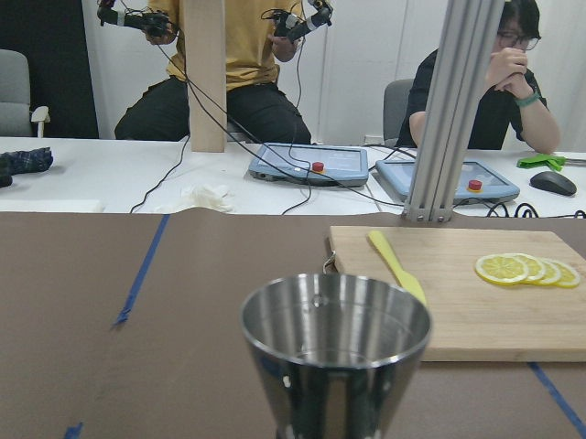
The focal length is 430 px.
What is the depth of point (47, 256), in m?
0.525
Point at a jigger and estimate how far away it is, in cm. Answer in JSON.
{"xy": [336, 340], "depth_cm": 12.6}
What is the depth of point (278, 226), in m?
0.623
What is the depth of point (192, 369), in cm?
38.0
